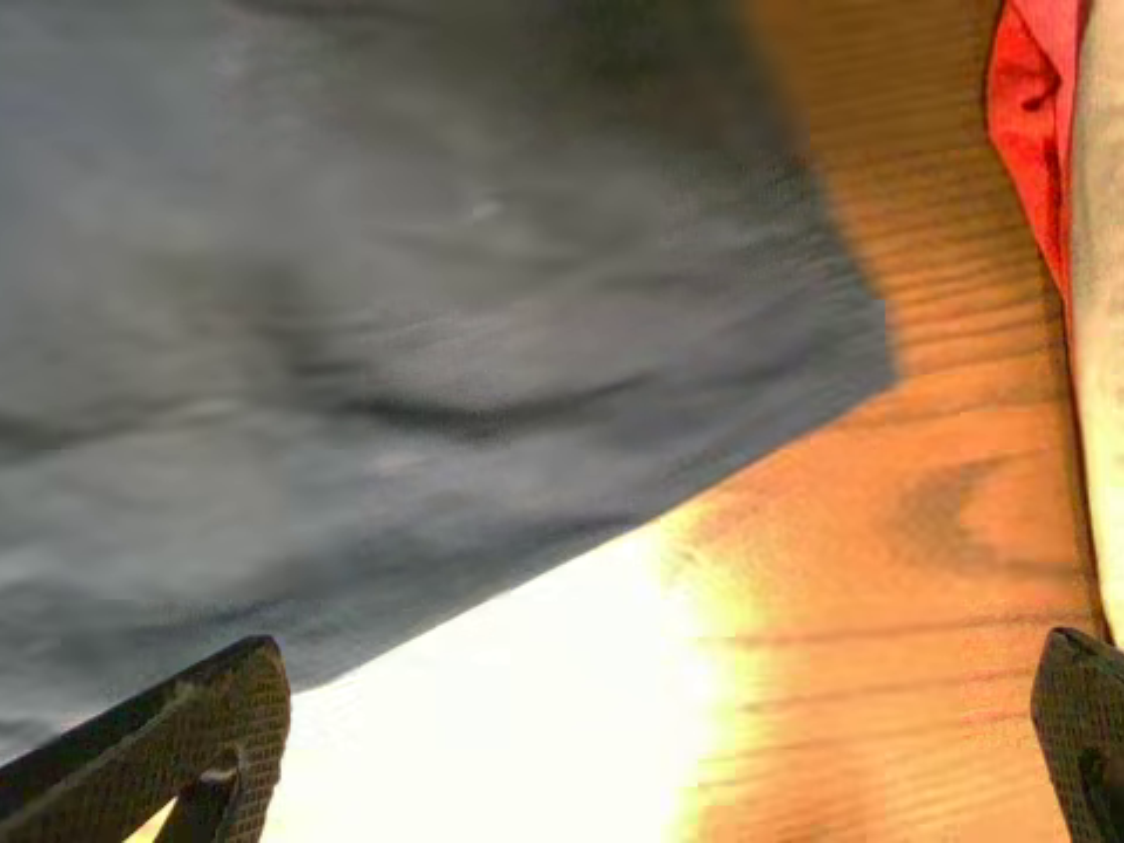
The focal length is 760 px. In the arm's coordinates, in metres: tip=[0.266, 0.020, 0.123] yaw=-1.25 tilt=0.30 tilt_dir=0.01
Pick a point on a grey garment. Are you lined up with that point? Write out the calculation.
Grey garment: pixel (387, 284)
Spot straight below the gripper: (613, 468)
Offset right in the picture ≈ -0.063 m
Offset up in the picture ≈ 0.054 m
Picture right, in the arm's axes = (cos(yaw), sin(yaw)) = (cos(-1.25), sin(-1.25)) = (0.315, -0.949)
Picture up, in the arm's axes = (-sin(yaw), cos(yaw)) = (0.949, 0.315)
Move = offset right * picture right + offset up * picture up = -0.063 * (0.315, -0.949) + 0.054 * (0.949, 0.315) = (0.031, 0.077) m
Goal = tip + move = (0.266, 0.020) + (0.031, 0.077) = (0.297, 0.097) m
Length of the move = sqrt(0.031^2 + 0.077^2) = 0.083 m
Lined up (within 0.02 m)? 0.083 >= 0.02, so no
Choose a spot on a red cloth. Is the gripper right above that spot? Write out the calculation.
Red cloth: pixel (1038, 38)
Spot straight below the gripper: (613, 468)
Offset right in the picture ≈ 0.113 m
Offset up in the picture ≈ 0.121 m
Picture right, in the arm's axes = (cos(yaw), sin(yaw)) = (cos(-1.25), sin(-1.25)) = (0.315, -0.949)
Picture up, in the arm's axes = (-sin(yaw), cos(yaw)) = (0.949, 0.315)
Move = offset right * picture right + offset up * picture up = 0.113 * (0.315, -0.949) + 0.121 * (0.949, 0.315) = (0.150, -0.069) m
Goal = tip + move = (0.266, 0.020) + (0.150, -0.069) = (0.416, -0.049) m
Length of the move = sqrt(0.150^2 + (-0.069)^2) = 0.165 m
Lined up (within 0.02 m)? 0.165 >= 0.02, so no
